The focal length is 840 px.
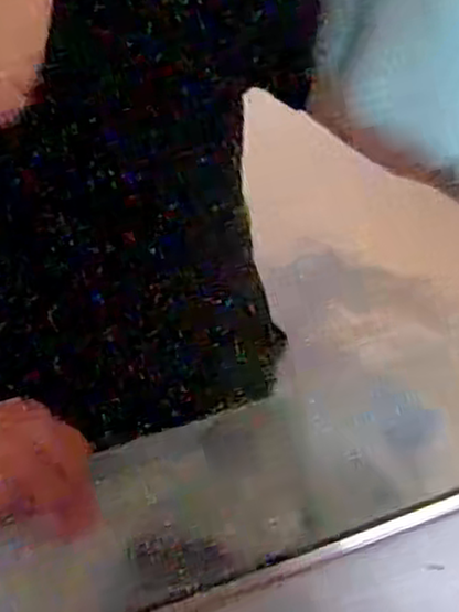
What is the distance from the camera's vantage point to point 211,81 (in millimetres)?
716

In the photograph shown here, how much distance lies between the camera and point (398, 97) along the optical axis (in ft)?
0.900

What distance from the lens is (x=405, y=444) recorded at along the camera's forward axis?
3.213 feet

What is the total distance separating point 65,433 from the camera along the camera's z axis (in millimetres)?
711

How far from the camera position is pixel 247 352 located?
77.1 cm

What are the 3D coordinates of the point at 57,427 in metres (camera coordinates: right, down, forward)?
(-0.138, 0.101, 0.705)

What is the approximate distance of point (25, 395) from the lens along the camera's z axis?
0.679 meters

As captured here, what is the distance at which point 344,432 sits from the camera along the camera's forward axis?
0.991 metres

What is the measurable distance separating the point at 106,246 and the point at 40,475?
0.194 m

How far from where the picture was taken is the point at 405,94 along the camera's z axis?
27.3 cm

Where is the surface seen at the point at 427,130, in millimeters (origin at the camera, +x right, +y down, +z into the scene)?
(66, -57, 275)

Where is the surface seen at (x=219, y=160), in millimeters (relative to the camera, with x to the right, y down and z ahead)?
(-7, -123, 735)

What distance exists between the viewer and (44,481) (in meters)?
0.697
